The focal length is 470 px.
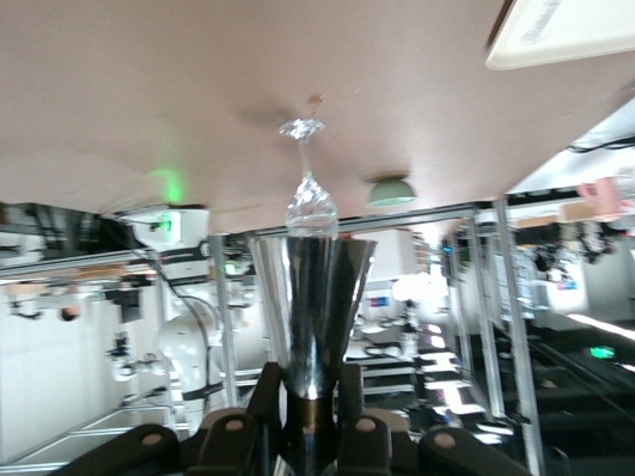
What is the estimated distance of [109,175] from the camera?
0.864 metres

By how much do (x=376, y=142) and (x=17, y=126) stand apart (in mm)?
541

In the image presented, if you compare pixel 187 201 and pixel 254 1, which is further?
pixel 187 201

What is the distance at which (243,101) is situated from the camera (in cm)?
58.3

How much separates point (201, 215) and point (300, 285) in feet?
3.922

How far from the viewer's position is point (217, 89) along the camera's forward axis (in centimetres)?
53.8

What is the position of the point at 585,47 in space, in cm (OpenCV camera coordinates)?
(30.3, -21.6, 50.3)

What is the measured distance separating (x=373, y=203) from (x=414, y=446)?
3.740ft

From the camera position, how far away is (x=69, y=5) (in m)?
0.361

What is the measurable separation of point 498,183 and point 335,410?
1.451 meters

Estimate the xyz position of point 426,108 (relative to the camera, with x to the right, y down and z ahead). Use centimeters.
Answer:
(16.1, -19.2, 67.6)

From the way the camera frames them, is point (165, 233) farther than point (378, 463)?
Yes

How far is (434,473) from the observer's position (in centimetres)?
10.5

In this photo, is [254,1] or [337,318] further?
[254,1]

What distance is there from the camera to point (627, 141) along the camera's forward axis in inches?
40.93

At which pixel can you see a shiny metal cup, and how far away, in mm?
[311, 318], 127 mm

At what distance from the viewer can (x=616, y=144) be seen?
1.059 m

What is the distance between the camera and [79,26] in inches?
15.30
